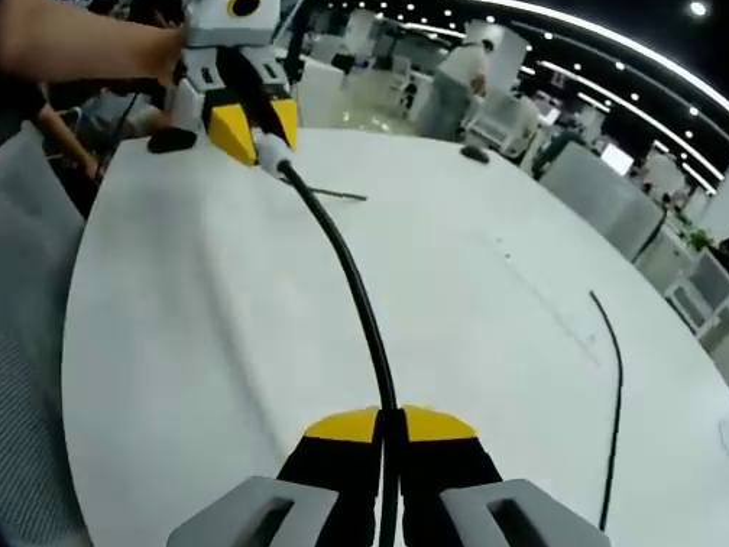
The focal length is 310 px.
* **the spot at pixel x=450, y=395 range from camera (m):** 0.257
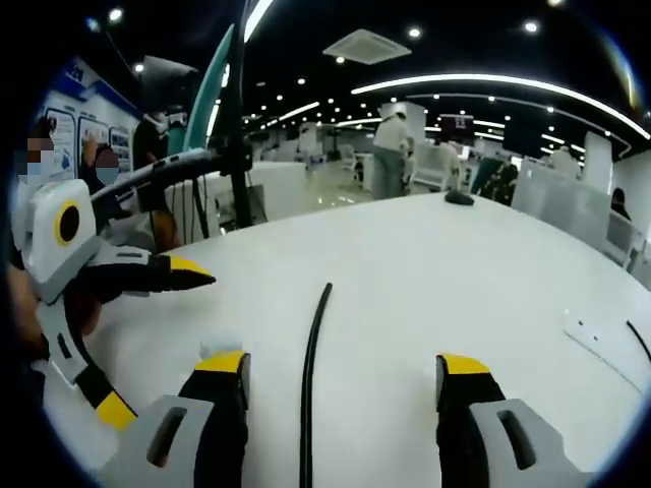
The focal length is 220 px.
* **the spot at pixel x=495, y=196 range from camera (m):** 1.792
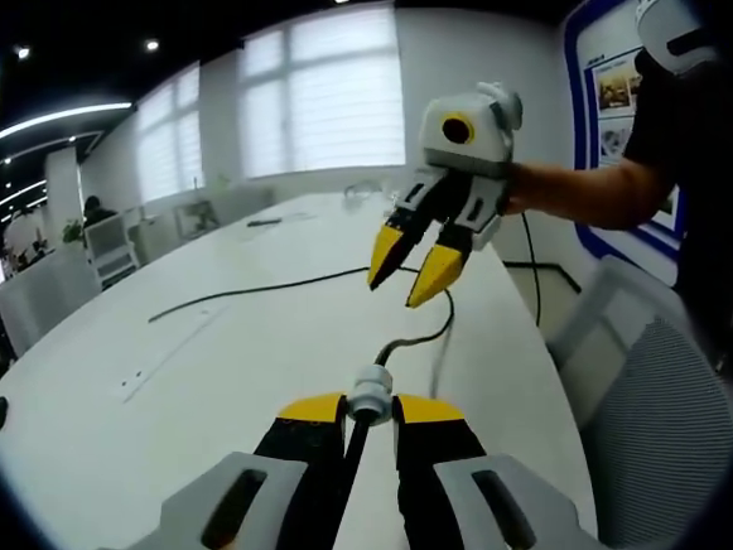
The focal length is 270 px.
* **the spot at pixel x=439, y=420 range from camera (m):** 0.083
